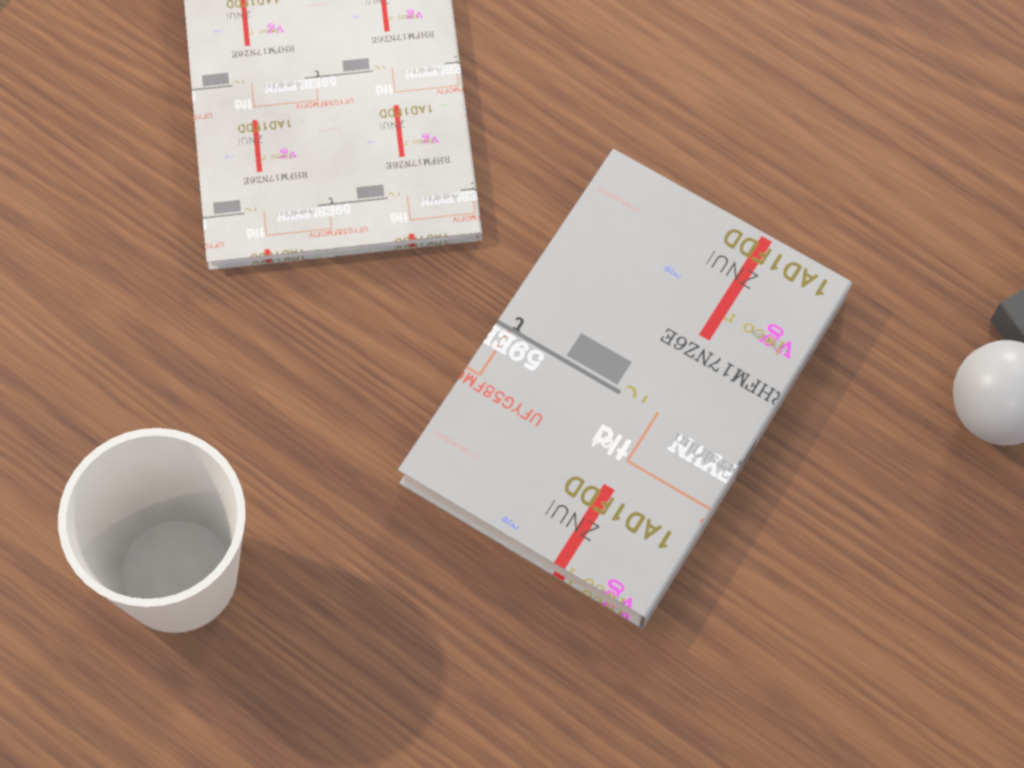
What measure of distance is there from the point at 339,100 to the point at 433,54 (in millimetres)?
50

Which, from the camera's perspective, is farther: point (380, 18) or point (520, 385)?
point (380, 18)

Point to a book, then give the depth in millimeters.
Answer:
(625, 386), 1054 millimeters

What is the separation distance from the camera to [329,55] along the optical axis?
1.122 m

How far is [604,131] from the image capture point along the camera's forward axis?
1.121m

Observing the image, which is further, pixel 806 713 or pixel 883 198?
pixel 883 198

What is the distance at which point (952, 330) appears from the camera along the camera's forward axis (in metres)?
1.087

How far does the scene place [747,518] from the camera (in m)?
1.054

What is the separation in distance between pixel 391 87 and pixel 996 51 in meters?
0.291

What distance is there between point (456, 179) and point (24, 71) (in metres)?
0.215

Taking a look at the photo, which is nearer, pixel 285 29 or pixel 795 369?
pixel 795 369

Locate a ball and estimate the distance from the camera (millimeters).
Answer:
(992, 392), 1031 millimeters

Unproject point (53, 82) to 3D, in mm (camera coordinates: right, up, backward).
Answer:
(-218, 143, -1126)

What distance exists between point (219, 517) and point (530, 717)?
160 millimetres

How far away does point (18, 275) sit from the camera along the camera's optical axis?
42.95 inches

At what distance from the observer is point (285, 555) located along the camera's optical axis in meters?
1.046

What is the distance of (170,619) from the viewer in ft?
3.251

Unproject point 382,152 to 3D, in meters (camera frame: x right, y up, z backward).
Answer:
(-0.060, 0.108, -1.104)

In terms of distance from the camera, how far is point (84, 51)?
3.714 feet
